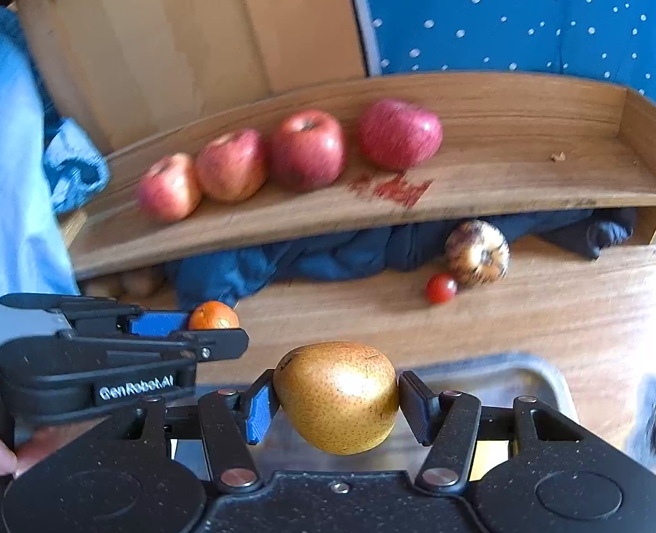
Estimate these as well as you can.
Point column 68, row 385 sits 0.08 meters from the camera.
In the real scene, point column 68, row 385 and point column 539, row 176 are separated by 0.33 meters, point to point.
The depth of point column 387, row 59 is 0.27 meters.
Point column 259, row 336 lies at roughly 0.28 meters from the camera.
